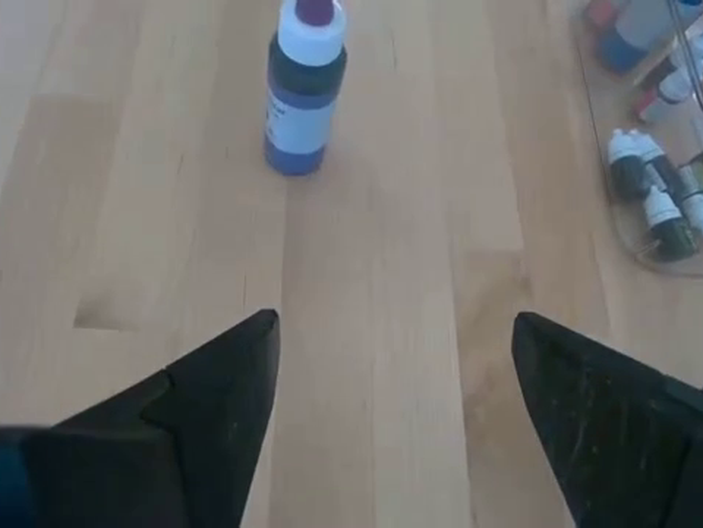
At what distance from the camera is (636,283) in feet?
0.915

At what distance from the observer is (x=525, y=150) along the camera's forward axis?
305 mm

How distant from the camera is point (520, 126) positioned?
0.311 m

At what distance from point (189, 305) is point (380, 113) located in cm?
16.2

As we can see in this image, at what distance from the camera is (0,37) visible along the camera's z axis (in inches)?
10.33

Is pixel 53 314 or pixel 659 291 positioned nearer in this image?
pixel 53 314

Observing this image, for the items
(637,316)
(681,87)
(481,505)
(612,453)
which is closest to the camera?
(612,453)

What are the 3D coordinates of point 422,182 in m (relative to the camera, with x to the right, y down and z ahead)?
(0.042, -0.048, 0.280)

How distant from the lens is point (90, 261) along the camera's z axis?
0.743 feet

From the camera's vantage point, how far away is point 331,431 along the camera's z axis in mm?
215

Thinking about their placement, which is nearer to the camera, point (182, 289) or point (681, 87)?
point (182, 289)

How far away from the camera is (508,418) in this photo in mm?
232

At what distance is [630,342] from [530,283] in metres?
0.063

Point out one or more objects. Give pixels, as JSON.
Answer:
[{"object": "clear plastic tray", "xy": [646, 241]}]

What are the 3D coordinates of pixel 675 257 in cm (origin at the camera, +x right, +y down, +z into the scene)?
(19.5, -0.4, 28.2)

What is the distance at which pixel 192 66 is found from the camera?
0.280 metres

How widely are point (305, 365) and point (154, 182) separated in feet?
0.408

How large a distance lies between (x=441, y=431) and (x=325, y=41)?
181mm
